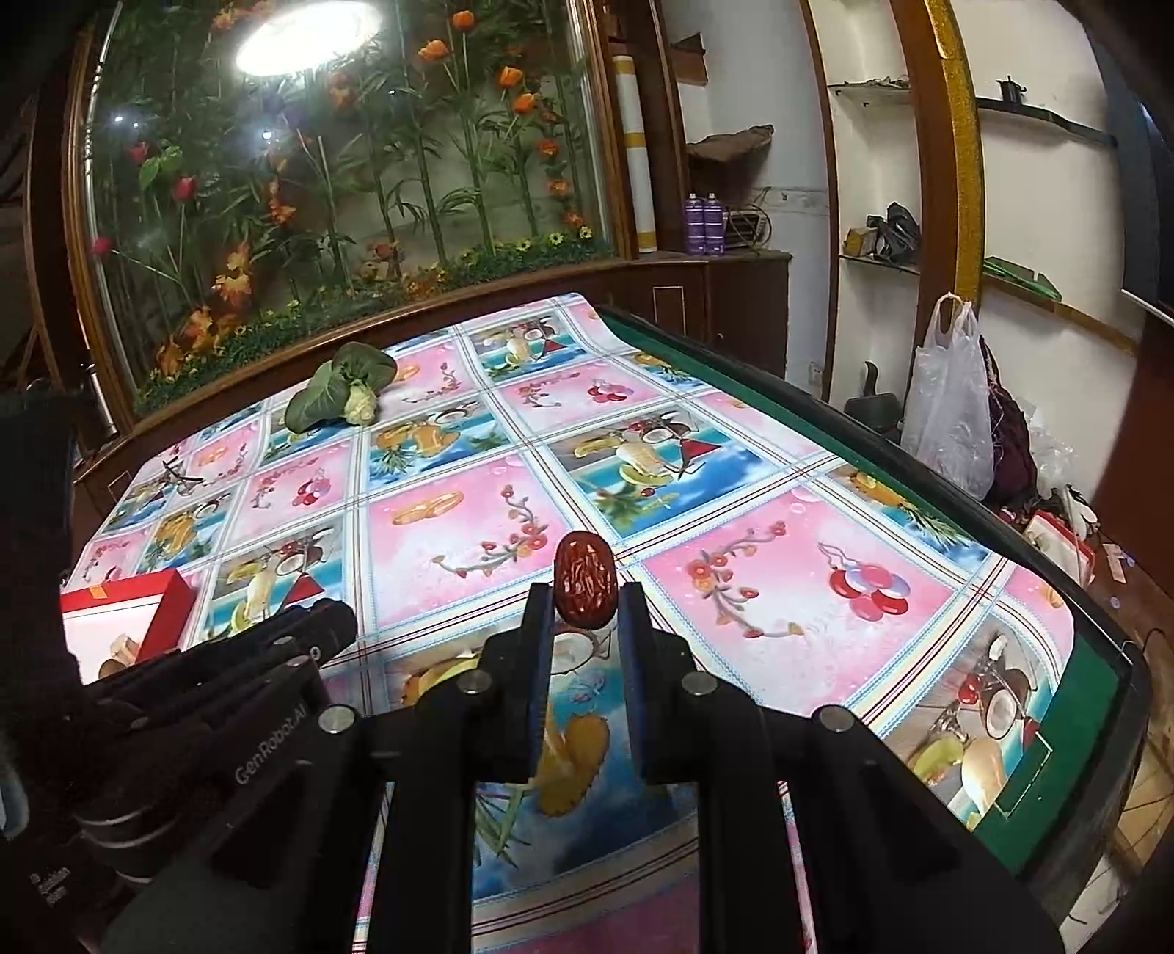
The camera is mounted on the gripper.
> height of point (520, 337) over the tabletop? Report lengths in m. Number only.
0.021
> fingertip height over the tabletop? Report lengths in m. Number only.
0.061
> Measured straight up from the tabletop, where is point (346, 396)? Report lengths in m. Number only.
0.036
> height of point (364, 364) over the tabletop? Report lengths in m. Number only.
0.053
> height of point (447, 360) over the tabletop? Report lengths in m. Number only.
0.017
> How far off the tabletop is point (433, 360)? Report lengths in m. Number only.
0.021
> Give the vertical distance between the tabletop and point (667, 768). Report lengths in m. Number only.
0.088
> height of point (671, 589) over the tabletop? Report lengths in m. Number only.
0.000
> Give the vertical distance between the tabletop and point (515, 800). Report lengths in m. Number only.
0.000
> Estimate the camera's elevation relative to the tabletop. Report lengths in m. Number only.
0.164
